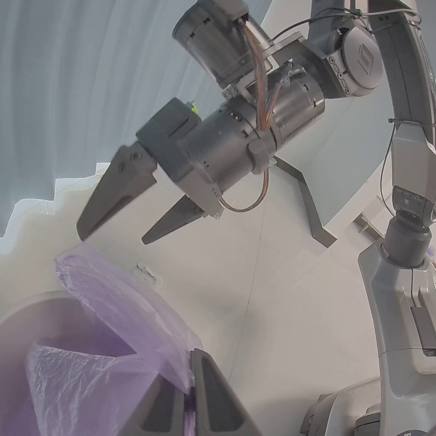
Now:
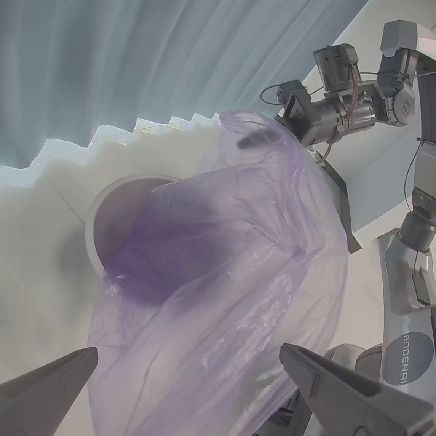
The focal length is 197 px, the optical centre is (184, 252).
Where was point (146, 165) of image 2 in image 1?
[73, 234]
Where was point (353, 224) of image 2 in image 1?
[322, 216]
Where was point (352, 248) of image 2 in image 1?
[326, 241]
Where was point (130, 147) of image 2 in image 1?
[55, 215]
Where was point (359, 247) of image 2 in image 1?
[333, 239]
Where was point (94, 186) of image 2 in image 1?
[19, 280]
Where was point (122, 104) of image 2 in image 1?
[31, 172]
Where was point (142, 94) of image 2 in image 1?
[47, 156]
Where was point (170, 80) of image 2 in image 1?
[79, 128]
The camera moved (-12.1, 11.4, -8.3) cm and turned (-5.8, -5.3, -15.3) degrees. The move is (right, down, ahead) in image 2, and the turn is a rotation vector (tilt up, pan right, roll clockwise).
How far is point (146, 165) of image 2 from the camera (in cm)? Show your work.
Same point in image 1: (73, 234)
Lens distortion: too large to triangulate
Depth ≈ 66.6 cm
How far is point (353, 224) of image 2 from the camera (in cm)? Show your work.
Same point in image 1: (322, 216)
Lens distortion: too large to triangulate
Depth ≈ 107.0 cm
